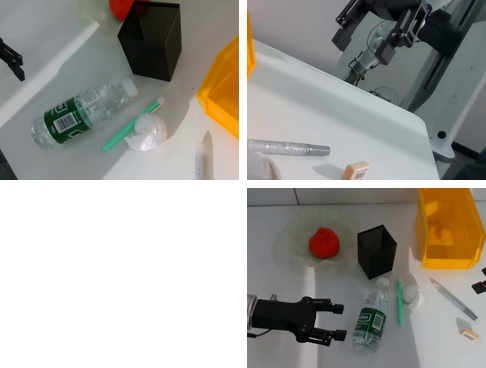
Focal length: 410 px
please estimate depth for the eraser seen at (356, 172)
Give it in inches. From the look of it, the eraser seen at (356, 172) is 18.3 inches from the camera.
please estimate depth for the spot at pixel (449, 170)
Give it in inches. From the look of it, the spot at pixel (449, 170) is 100.0 inches from the camera.
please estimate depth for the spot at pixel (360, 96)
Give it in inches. From the look of it, the spot at pixel (360, 96) is 30.4 inches from the camera.
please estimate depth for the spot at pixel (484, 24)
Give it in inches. From the look of it, the spot at pixel (484, 24) is 76.7 inches from the camera.
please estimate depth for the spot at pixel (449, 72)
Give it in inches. From the look of it, the spot at pixel (449, 72) is 79.9 inches from the camera.
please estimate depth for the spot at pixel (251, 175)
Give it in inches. From the look of it, the spot at pixel (251, 175) is 13.4 inches from the camera.
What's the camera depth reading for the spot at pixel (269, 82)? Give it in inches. The estimated depth of the spot at pixel (269, 82) from the camera is 24.9 inches.
